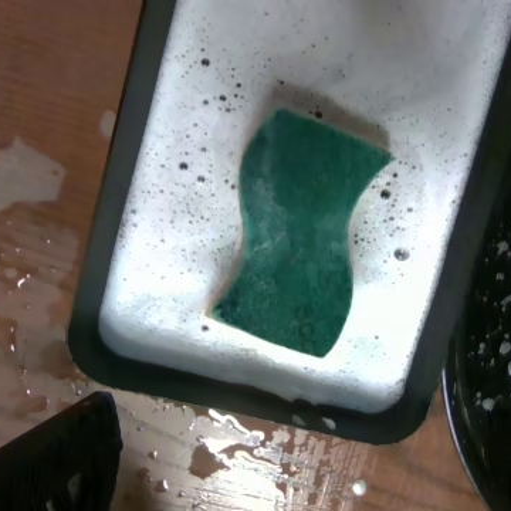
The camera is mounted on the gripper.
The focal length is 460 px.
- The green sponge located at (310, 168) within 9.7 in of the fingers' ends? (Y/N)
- Y.
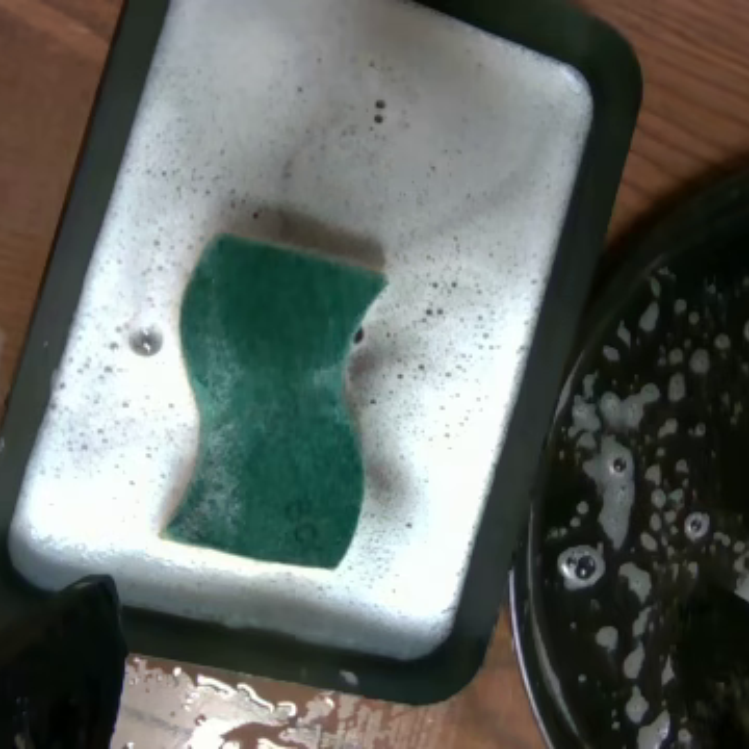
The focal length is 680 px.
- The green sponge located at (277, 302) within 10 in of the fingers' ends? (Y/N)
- Y.
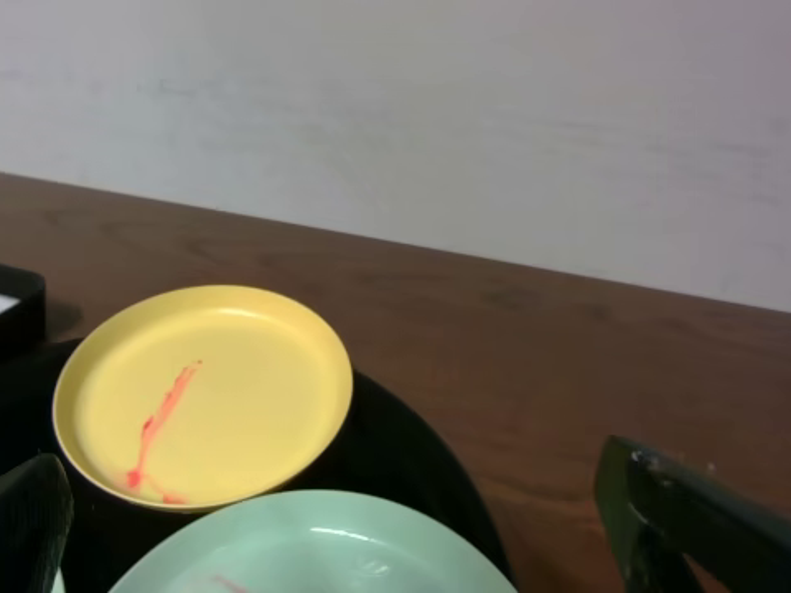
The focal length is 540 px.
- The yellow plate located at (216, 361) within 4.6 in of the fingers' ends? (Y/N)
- N.
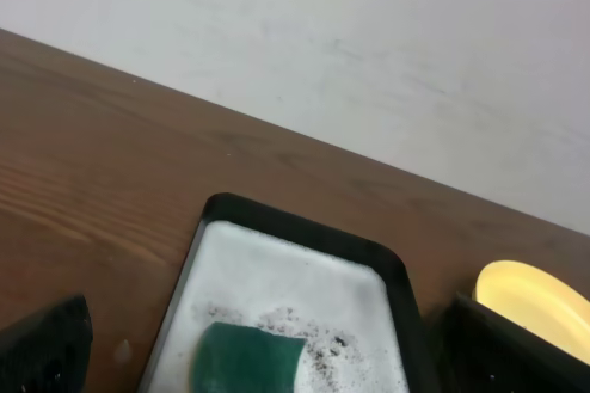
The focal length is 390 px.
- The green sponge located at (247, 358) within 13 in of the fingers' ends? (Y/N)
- Y.
